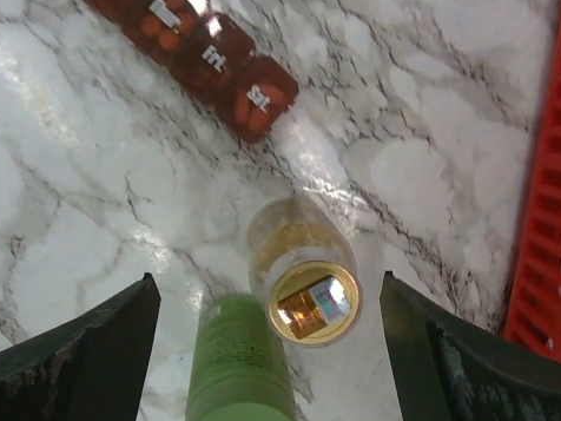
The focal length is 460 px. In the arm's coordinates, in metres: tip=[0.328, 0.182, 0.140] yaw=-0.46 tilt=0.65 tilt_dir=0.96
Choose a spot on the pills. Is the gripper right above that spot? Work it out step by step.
Pills: at (282, 234)
Going straight down, the gripper lands at: (252, 213)
Gap right in the picture ≈ 0.011 m
Gap up in the picture ≈ 0.002 m
Picture right, in the arm's axes = (cos(yaw), sin(yaw)) = (cos(-0.46), sin(-0.46)) = (0.896, -0.444)
Picture up, in the arm's axes = (-sin(yaw), cos(yaw)) = (0.444, 0.896)
Move = gap right · picture right + gap up · picture up = 0.011 · (0.896, -0.444) + 0.002 · (0.444, 0.896) = (0.011, -0.003) m
Target = tip + move = (0.328, 0.182) + (0.011, -0.003) = (0.339, 0.179) m
Length of the move = √(0.011² + (-0.003)²) = 0.011 m
Lined up (within 0.02 m)? 0.011 < 0.02, so yes
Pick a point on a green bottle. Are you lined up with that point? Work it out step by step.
Green bottle: at (241, 413)
Going straight down, the gripper lands at: (252, 213)
Gap right in the picture ≈ -0.010 m
Gap up in the picture ≈ -0.058 m
Picture right, in the arm's axes = (cos(yaw), sin(yaw)) = (cos(-0.46), sin(-0.46)) = (0.896, -0.444)
Picture up, in the arm's axes = (-sin(yaw), cos(yaw)) = (0.444, 0.896)
Move = gap right · picture right + gap up · picture up = -0.010 · (0.896, -0.444) + (-0.058) · (0.444, 0.896) = (-0.035, -0.048) m
Target = tip + move = (0.328, 0.182) + (-0.035, -0.048) = (0.293, 0.134) m
Length of the move = √((-0.035)² + (-0.048)²) = 0.059 m
Lined up (within 0.02 m)? 0.059 ≥ 0.02, so no
